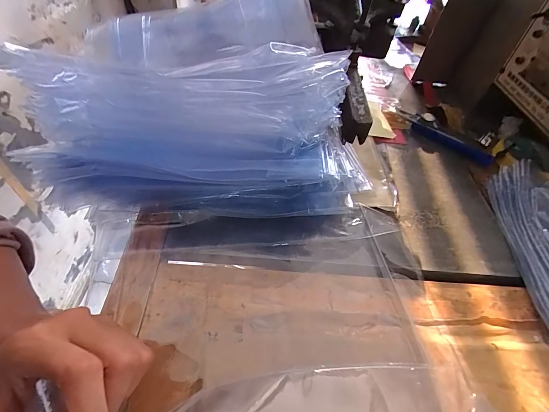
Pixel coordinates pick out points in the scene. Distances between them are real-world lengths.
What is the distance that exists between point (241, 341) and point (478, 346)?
0.213 meters

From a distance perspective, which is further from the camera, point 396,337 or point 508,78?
point 508,78

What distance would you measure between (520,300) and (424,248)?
104 mm

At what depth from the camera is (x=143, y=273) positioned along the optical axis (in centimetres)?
26.7

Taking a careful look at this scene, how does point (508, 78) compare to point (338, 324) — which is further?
point (508, 78)

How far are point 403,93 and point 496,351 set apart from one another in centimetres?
43.8

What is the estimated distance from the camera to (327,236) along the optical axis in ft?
1.020

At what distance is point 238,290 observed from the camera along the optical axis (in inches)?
10.64

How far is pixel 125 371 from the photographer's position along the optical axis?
0.149m

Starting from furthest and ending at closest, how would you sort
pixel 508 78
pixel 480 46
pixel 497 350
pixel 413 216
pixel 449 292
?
pixel 480 46, pixel 508 78, pixel 413 216, pixel 449 292, pixel 497 350

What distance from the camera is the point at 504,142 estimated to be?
44.5cm

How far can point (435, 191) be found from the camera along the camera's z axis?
0.381m

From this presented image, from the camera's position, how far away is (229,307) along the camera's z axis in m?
0.259

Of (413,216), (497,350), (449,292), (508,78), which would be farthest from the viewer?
(508,78)

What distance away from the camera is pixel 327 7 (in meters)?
0.393

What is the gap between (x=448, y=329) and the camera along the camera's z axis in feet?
0.883

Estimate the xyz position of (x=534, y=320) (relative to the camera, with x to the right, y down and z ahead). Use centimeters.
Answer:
(25.7, 11.3, 28.2)

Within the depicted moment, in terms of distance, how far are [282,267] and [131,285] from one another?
0.465 ft

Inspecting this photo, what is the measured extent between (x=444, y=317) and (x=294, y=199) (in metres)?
0.188

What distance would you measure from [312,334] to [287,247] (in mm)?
87

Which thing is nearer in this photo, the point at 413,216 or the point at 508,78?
the point at 413,216

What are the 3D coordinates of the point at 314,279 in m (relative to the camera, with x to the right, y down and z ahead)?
(0.040, 0.074, 0.286)

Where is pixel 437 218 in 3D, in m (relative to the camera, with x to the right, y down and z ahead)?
(0.202, 0.015, 0.352)
